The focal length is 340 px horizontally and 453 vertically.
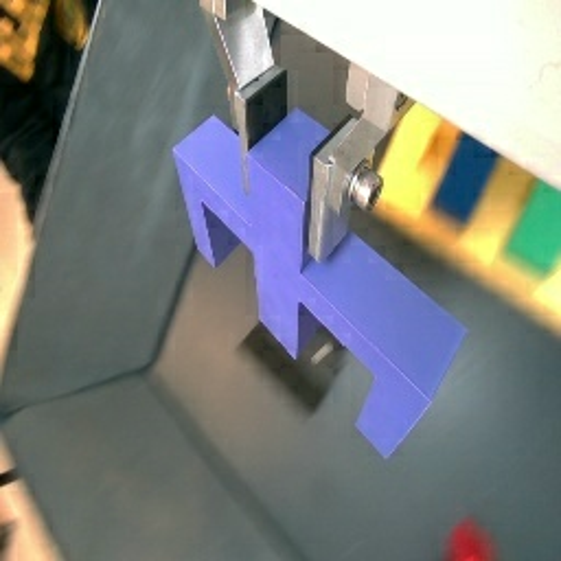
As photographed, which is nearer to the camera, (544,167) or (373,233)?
(544,167)

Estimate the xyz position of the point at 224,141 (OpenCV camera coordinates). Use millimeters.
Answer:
(-28, -58, 191)

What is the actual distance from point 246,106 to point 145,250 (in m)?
0.441

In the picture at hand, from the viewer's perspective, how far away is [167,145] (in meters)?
0.496

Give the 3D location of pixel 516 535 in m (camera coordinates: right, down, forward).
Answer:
(0.250, 0.198, 0.350)

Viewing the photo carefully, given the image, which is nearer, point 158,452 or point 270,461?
point 270,461

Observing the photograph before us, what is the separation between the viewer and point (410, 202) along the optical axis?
0.356 m

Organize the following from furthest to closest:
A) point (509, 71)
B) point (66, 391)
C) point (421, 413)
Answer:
1. point (66, 391)
2. point (421, 413)
3. point (509, 71)

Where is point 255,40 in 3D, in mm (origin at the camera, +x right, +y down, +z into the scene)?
(-7, -66, 125)

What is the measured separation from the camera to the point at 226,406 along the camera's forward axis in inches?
20.18

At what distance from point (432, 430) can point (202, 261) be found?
363 millimetres

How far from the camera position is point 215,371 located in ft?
1.715

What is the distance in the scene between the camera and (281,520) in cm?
46.7

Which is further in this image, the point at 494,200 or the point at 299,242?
the point at 494,200

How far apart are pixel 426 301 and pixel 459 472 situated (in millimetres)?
311

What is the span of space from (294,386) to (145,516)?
255 mm

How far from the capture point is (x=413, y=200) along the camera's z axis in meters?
0.354

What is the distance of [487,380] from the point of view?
36.6cm

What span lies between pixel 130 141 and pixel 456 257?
0.441m

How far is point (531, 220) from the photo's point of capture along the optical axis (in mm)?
286

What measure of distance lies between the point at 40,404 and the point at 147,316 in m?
0.203

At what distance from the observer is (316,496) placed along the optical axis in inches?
17.56

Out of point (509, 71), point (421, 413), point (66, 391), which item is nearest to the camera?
point (509, 71)
